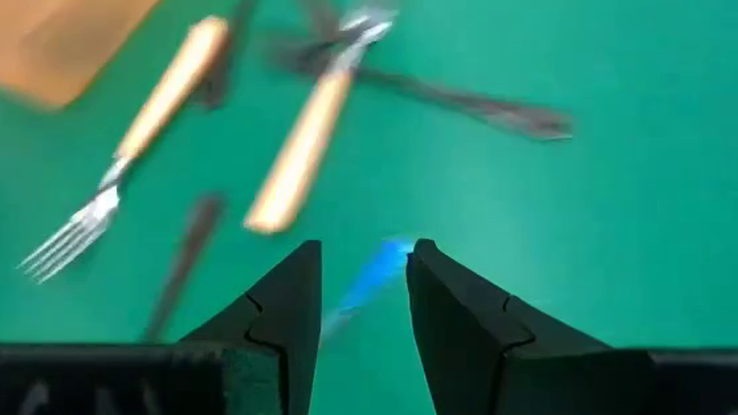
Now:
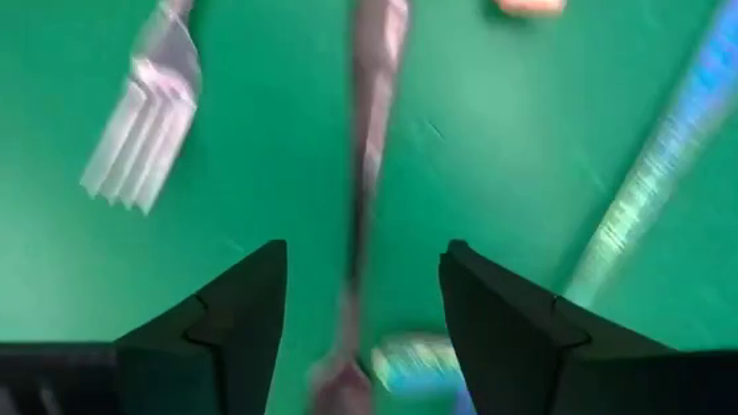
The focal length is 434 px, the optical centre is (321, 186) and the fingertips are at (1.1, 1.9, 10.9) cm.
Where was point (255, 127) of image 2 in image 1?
[123, 258]
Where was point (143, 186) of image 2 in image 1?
[54, 274]
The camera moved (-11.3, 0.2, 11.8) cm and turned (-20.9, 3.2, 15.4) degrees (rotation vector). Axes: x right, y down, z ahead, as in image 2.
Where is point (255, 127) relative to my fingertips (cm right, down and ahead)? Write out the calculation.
Same point in image 1: (123, 258)
Lens distortion: small
Corrected for the turn = (123, 258) rotated by (20.9, -3.2, -15.4) degrees = (102, 154)
Disparity in x = 102 - 255 = -153 px
Pixels from centre = 102 - 321 = -219 px
Depth = (focal length * move right - pixels from centre * move ahead) / disparity = (434 * (-11.3) - (-219) * 11.8) / (-153) = (-4904.2 - (-2584.2)) / (-153) = -2320 / (-153) = 15.2 cm
Right of the camera = (x - centre x) * depth / focal length = (255 - 321) * 15.2 / 434 = -2.3 cm
Down from the camera = (y - centre y) * depth / focal length = (127 - 186) * 15.2 / 434 = -2.1 cm
From the fingertips = (right, down, depth) - fingertips = (-2.3, -2.1, 15.2) - (1.1, 1.9, 10.9) = (-3.4, -4.0, 4.3) cm
Between the fingers? no
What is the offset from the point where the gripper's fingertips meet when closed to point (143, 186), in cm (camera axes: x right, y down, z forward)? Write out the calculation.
Same point in image 1: (54, 274)
Lens distortion: small
Corrected for the turn = (54, 274) rotated by (20.9, -3.2, -15.4) degrees = (42, 187)
Disparity in x = 42 - 143 = -101 px
Pixels from centre = 42 - 321 = -279 px
Depth = (focal length * move right - pixels from centre * move ahead) / disparity = (434 * (-11.3) - (-279) * 11.8) / (-101) = (-4904.2 - (-3292.2)) / (-101) = -1612 / (-101) = 16.0 cm
Right of the camera = (x - centre x) * depth / focal length = (143 - 321) * 16.0 / 434 = -6.6 cm
Down from the camera = (y - centre y) * depth / focal length = (186 - 186) * 16.0 / 434 = 0.0 cm
From the fingertips = (right, down, depth) - fingertips = (-6.6, 0.0, 16.0) - (1.1, 1.9, 10.9) = (-7.7, -1.9, 5.1) cm
Between the fingers? no
